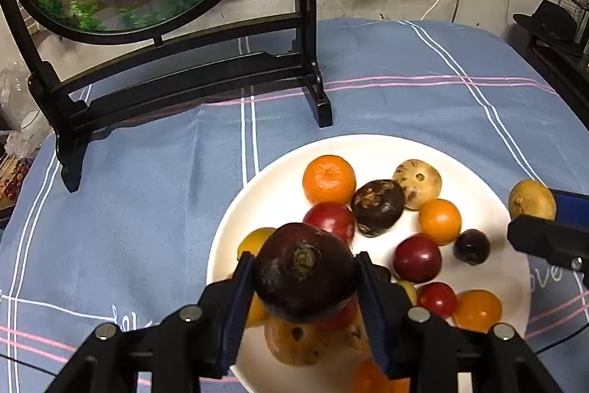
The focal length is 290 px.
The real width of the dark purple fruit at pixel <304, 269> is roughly 4 cm.
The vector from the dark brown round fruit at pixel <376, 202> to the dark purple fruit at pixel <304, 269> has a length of 13 cm.
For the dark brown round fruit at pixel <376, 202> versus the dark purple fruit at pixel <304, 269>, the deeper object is the dark brown round fruit.
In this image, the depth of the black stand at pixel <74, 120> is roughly 30 cm.
